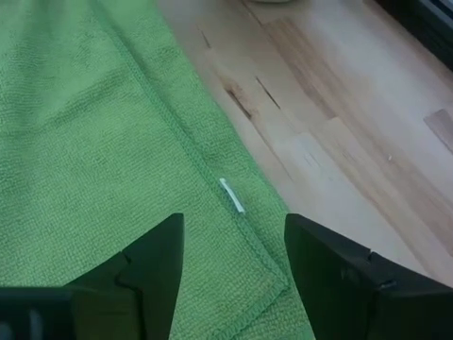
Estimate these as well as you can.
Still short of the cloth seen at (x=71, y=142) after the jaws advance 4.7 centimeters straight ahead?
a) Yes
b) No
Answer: a) Yes
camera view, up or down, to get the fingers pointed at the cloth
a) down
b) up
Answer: b) up
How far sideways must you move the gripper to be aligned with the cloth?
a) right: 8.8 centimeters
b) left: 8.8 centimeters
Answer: b) left: 8.8 centimeters
